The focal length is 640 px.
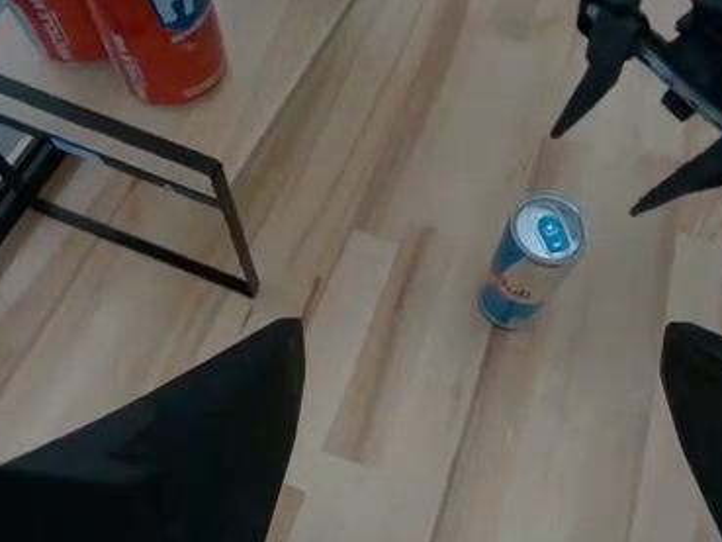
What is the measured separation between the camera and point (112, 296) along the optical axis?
51.3cm

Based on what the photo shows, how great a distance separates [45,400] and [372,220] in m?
0.275

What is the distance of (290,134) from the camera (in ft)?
1.899

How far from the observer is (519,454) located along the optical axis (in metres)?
0.466

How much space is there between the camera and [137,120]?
401mm

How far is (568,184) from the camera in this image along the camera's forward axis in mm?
564

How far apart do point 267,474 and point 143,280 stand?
17.96 inches

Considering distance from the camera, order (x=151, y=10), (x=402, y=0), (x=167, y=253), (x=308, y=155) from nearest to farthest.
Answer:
(x=151, y=10)
(x=167, y=253)
(x=308, y=155)
(x=402, y=0)

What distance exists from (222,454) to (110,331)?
458 mm

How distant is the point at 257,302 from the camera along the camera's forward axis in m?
0.512

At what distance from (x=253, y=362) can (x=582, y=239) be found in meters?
0.343

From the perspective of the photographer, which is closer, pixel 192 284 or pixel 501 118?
pixel 192 284

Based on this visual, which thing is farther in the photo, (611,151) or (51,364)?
(611,151)

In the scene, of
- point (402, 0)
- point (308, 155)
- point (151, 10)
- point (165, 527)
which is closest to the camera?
point (165, 527)

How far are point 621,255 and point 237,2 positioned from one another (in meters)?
0.369

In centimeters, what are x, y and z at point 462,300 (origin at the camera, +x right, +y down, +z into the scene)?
(8.4, 2.4, 51.6)

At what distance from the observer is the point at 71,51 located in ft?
1.319

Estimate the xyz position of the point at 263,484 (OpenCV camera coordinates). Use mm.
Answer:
(-13, 29, 88)

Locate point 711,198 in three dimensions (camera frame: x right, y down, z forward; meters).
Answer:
(0.331, -0.068, 0.560)

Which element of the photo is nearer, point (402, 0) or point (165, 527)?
point (165, 527)

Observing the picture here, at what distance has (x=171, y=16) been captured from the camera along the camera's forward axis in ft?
1.109

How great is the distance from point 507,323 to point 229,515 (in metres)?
0.429

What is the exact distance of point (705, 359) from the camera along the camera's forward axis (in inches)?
3.43
